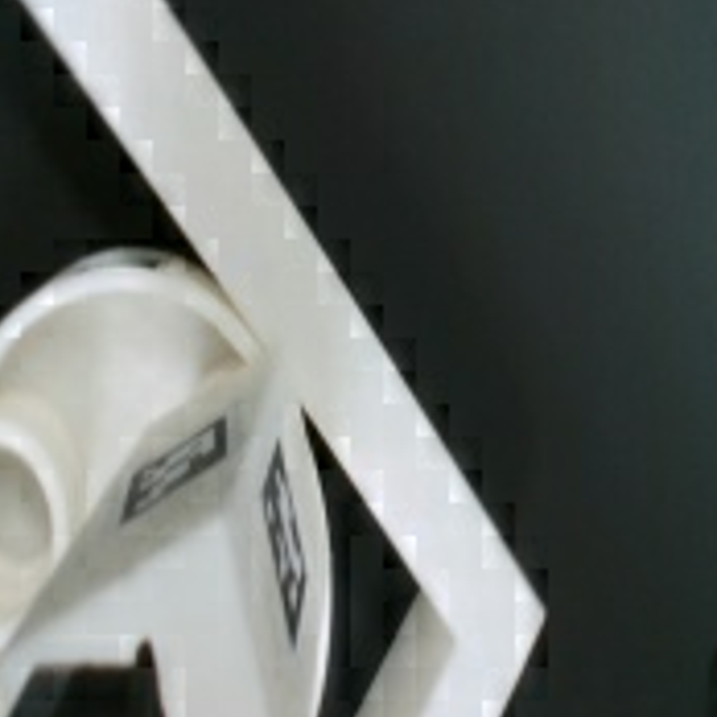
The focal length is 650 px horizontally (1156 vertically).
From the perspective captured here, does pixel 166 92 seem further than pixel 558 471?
No

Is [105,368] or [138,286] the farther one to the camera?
[105,368]

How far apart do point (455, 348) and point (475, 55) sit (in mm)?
51

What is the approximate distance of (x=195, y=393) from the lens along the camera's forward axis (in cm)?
17.6

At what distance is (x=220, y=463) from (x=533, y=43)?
0.428ft

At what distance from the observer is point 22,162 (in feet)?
0.581

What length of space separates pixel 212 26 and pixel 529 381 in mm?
116

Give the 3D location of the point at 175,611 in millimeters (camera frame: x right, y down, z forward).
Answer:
(-29, 22, 104)

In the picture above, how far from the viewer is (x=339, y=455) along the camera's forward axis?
6.76 inches

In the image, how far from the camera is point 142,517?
0.399ft

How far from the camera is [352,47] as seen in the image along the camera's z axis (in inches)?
7.51

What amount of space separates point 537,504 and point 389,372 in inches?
2.94

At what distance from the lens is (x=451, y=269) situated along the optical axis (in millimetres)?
203

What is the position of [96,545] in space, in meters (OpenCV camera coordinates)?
(-0.047, 0.019, 0.121)

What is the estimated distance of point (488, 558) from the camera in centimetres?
18.3

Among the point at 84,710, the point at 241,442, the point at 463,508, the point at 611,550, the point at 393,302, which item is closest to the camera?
the point at 84,710

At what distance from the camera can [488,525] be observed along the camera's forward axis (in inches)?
7.16

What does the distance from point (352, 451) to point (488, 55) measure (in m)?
0.083

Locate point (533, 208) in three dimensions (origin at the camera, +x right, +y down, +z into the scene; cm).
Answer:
(5.6, -2.7, 20.7)

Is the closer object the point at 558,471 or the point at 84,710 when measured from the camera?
the point at 84,710

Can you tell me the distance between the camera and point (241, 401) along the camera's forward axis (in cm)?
14.7

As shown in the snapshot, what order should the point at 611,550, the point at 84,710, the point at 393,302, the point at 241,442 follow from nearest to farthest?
the point at 84,710 → the point at 241,442 → the point at 393,302 → the point at 611,550

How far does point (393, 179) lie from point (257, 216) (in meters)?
0.052
